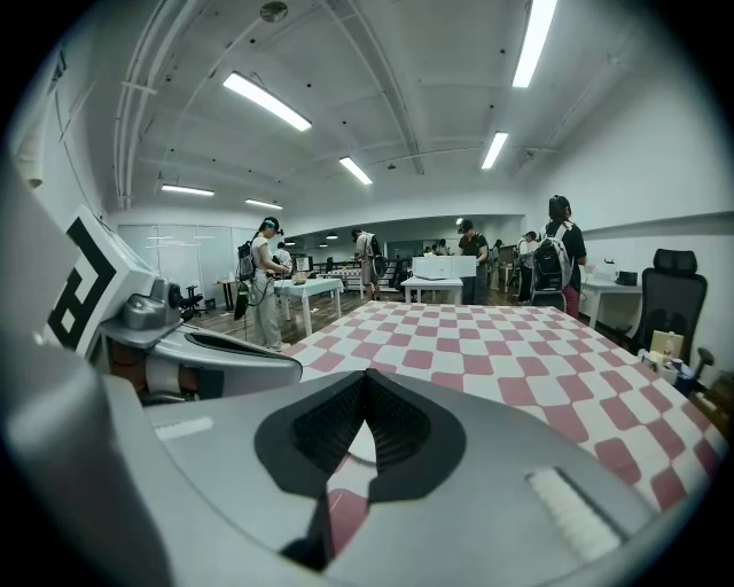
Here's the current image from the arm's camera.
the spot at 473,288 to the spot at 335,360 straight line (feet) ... 8
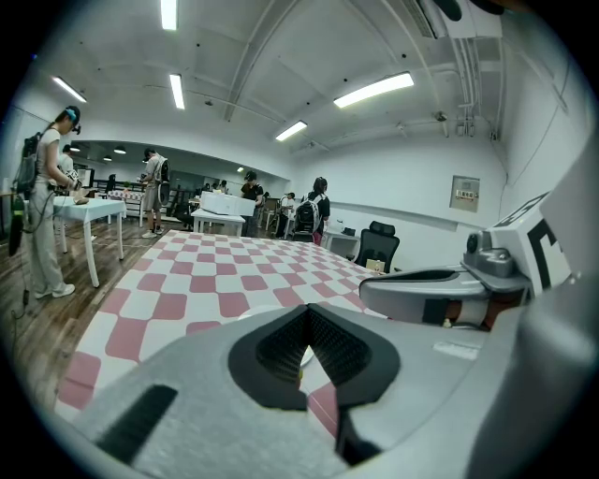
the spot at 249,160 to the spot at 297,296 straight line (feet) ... 16
